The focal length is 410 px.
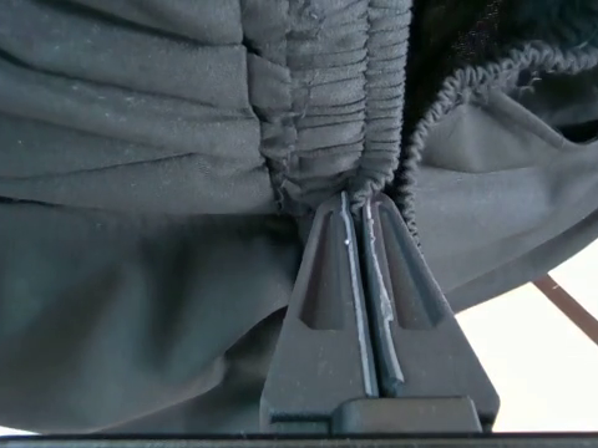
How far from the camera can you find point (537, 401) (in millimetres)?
1209

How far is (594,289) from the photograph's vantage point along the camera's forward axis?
1.24 m

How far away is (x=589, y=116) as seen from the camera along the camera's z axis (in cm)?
21.9

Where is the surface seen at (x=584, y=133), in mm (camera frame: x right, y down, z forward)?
(166, -52, 223)

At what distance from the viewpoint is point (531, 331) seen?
4.349 ft

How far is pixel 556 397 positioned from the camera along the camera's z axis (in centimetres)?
122.0

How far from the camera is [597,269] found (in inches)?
47.14

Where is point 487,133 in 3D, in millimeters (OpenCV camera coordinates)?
(91, -44, 188)

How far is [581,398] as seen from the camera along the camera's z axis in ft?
4.01

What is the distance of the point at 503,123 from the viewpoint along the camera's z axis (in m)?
0.19

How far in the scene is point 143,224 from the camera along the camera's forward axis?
13.5 centimetres

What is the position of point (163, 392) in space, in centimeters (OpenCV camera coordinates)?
(-4.7, 5.9, 14.5)

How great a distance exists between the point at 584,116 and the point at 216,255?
218mm
